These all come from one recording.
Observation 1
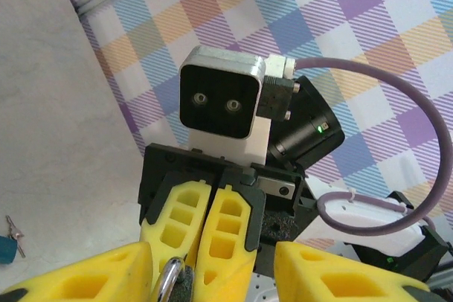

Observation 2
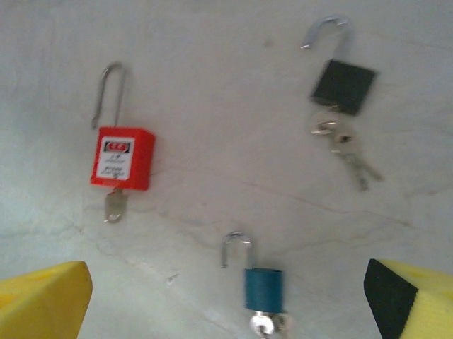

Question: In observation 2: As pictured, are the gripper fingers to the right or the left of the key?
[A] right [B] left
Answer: [A] right

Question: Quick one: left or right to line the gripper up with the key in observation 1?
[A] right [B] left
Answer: [B] left

